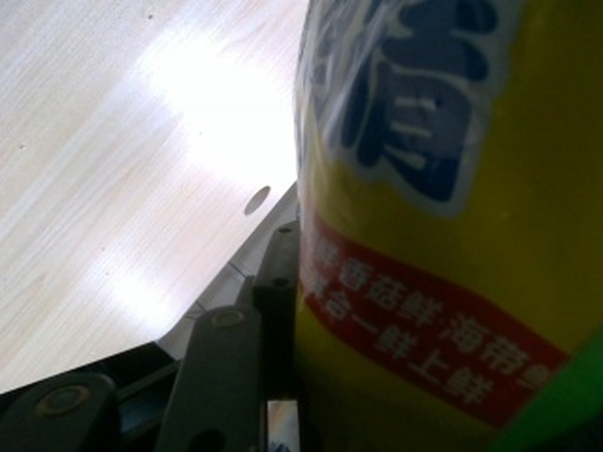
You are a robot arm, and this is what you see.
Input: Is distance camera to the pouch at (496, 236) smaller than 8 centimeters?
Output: Yep.
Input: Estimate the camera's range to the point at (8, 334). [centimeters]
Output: 31.8 centimeters.
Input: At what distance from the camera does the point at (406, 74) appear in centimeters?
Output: 5.1 centimeters.
